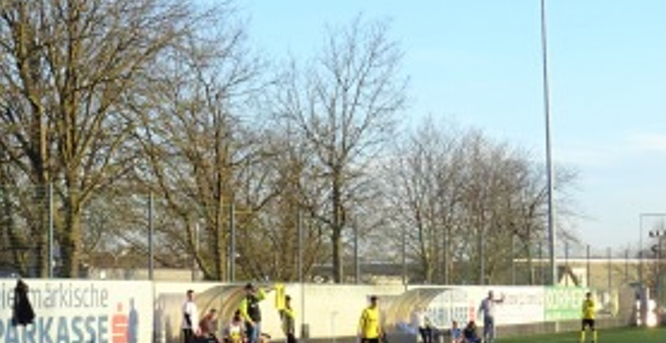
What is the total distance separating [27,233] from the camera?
35.2m

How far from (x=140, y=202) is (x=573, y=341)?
1789cm

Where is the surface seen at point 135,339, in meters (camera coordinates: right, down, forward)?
(-4.69, 4.00, 37.29)

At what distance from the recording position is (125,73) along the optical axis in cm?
4408

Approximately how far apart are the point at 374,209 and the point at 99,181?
26190mm

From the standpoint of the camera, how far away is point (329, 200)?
64.3 m

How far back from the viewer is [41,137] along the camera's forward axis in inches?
1716

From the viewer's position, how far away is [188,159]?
4900 cm

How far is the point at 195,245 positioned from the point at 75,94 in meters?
13.1

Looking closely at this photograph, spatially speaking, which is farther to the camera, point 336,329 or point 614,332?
point 614,332

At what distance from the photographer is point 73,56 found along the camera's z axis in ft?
144

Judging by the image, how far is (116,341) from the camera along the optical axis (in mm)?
36369

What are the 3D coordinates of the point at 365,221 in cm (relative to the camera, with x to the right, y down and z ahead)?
(139, 215, 6610)

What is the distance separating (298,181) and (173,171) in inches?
568

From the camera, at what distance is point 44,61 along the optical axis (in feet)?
145

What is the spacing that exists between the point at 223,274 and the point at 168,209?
4952 millimetres

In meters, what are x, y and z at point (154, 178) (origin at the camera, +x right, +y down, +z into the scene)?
(-5.23, 0.21, 45.92)

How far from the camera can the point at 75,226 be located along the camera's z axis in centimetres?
4011

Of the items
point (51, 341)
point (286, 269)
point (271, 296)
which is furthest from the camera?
point (286, 269)

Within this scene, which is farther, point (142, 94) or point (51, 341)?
point (142, 94)

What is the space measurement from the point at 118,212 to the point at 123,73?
449 cm

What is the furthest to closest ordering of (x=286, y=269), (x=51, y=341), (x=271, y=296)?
1. (x=286, y=269)
2. (x=271, y=296)
3. (x=51, y=341)

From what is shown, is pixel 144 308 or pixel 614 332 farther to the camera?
pixel 614 332
